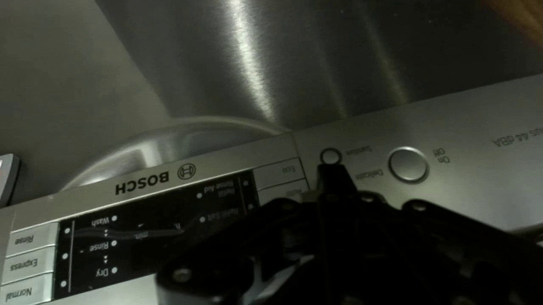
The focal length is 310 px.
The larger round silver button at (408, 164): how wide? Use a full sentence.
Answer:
Width-wise, the larger round silver button at (408, 164) comes in at 0.9 in.
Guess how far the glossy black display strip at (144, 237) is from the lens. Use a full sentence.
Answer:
From the lens, the glossy black display strip at (144, 237) is about 7.0 in away.
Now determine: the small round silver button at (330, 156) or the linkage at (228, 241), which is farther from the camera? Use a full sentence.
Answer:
Checking the small round silver button at (330, 156) against the linkage at (228, 241), the farther from the camera turns out to be the small round silver button.
